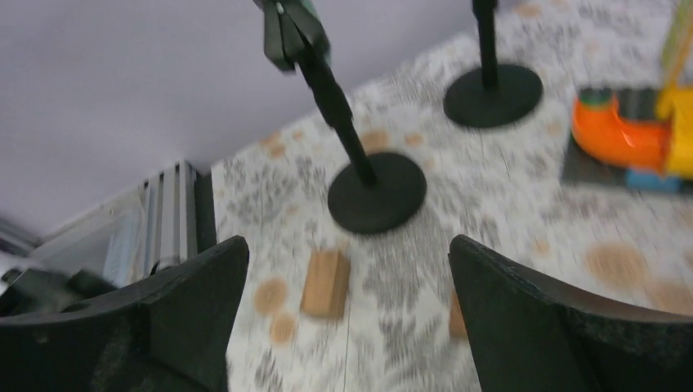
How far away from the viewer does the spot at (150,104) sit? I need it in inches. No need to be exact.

19

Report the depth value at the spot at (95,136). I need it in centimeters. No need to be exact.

50

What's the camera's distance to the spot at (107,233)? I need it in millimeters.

525

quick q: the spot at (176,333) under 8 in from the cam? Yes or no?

yes

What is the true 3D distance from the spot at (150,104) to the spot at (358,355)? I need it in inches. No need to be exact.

17

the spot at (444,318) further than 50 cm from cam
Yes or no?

no

